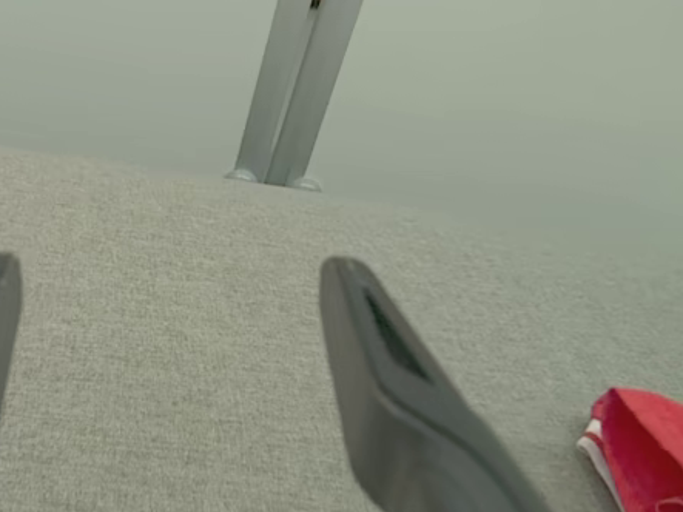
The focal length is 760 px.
[request] From this vantage point, how far off is the point at (389, 457) (mm)? A rough figure will do.
[reply] The point at (389, 457) sits about 85 millimeters away.
[request] Compute the depth of the point at (53, 245) in camera coordinates. I need it in mm. A rough figure will do.
[reply] I'd say 327 millimeters.
[request] Could you estimate how far the point at (93, 505) is from the camera (mm)? A rough figure will do.
[reply] I'd estimate 221 millimeters.
[request] What's the straight distance from the point at (93, 505) over to the point at (57, 505) (mm)? A rough figure will do.
[reply] Just about 11 millimeters.
